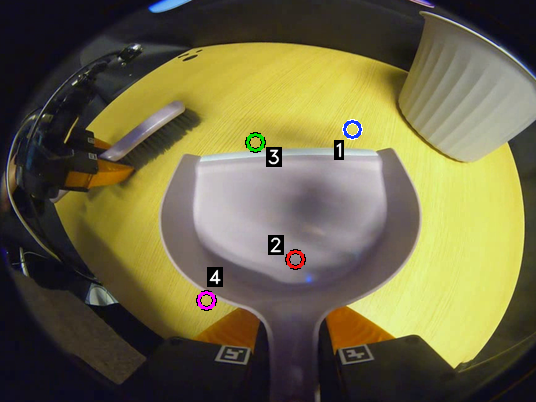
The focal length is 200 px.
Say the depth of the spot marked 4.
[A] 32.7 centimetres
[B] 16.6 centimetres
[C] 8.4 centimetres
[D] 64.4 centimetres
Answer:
[B]
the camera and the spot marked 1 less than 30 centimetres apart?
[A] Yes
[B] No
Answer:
[A]
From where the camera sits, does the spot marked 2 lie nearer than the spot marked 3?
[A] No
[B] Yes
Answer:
[B]
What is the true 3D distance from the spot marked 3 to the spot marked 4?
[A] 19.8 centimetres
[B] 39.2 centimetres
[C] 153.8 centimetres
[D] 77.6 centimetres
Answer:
[A]
